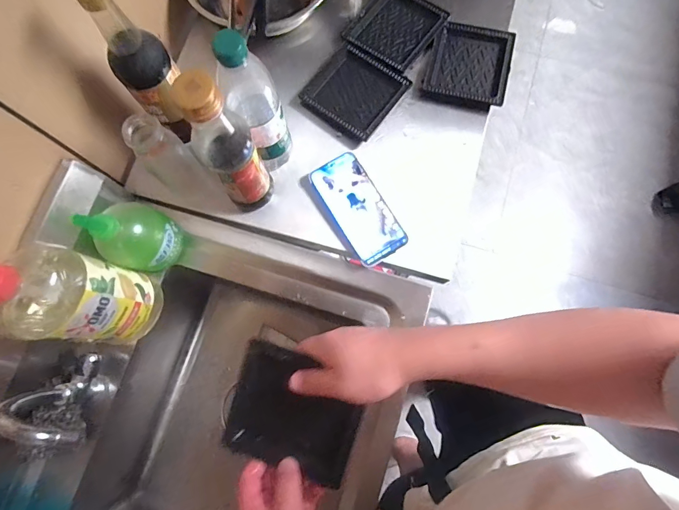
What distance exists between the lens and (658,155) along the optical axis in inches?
65.36

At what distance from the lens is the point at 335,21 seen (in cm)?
71.7

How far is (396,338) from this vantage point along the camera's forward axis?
365mm

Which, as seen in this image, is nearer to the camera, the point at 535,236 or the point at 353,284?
the point at 353,284

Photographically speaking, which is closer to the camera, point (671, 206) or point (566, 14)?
point (671, 206)

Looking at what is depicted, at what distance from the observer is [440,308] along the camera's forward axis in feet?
4.800

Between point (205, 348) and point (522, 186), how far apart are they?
54.95 inches

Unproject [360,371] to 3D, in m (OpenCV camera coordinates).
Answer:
(0.019, 0.106, 0.361)

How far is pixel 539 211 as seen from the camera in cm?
163.6

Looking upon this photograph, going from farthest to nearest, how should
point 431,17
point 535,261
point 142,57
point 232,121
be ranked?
point 535,261, point 431,17, point 142,57, point 232,121

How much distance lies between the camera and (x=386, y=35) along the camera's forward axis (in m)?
0.666

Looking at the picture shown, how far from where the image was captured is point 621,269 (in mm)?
1570

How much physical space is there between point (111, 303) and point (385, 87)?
0.508 m

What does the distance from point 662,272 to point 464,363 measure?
5.434 feet

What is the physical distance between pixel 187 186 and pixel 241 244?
120 millimetres

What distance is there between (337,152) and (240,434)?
42.2cm

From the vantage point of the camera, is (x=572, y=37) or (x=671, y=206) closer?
(x=671, y=206)

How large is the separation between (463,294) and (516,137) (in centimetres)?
71.2

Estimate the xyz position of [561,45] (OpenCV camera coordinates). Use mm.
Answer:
(1004, -949, 1800)

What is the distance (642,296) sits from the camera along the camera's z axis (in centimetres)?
152.2

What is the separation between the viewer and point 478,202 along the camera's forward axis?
1.582 m

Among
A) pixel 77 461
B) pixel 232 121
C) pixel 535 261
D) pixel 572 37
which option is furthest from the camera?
pixel 572 37

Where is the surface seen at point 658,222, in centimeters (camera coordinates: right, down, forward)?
(128.9, -13.2, 160.8)
